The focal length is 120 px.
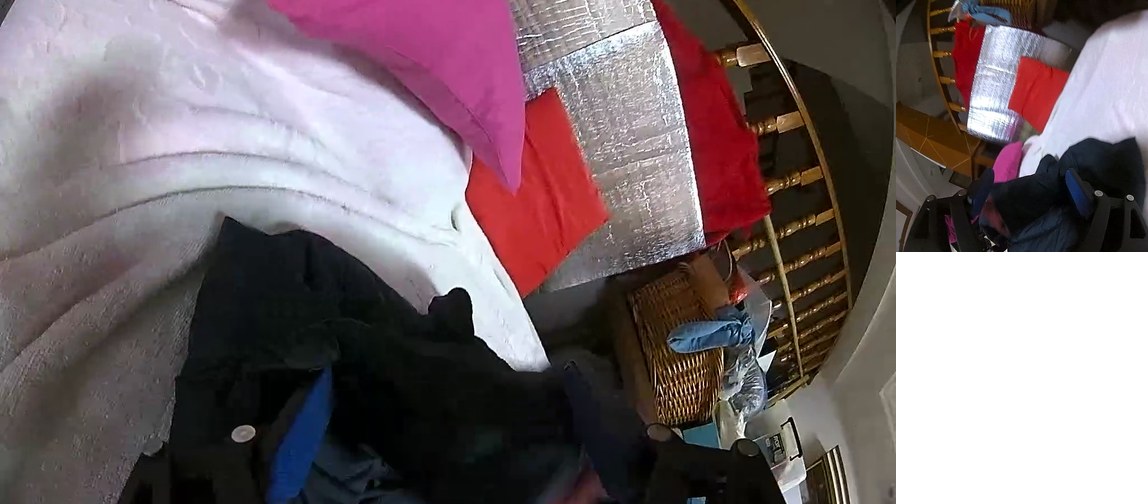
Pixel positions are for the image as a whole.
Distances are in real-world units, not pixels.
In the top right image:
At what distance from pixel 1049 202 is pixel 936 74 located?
1.267 metres

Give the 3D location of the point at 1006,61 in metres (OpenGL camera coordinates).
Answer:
(-0.112, 0.446, -0.722)

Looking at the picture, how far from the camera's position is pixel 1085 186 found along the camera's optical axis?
0.074 metres

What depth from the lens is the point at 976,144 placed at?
42.66 inches

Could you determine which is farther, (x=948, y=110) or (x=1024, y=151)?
(x=948, y=110)

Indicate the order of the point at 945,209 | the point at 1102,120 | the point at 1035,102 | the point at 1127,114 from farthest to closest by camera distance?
1. the point at 1035,102
2. the point at 1102,120
3. the point at 1127,114
4. the point at 945,209

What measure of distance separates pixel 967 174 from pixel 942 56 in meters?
1.209

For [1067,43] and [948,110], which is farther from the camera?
[948,110]

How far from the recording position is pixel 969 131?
1046 mm

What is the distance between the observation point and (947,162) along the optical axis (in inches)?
41.26

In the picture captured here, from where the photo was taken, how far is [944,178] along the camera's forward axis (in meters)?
3.417

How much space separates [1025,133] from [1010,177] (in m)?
0.520

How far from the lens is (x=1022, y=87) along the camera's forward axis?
2.434 feet

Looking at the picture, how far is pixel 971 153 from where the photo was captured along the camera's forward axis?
98.0 cm

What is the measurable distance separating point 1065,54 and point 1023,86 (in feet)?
1.209

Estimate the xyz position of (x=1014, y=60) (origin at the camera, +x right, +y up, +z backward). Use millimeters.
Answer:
(-52, 445, -715)

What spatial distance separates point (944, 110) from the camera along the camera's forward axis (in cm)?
285.1
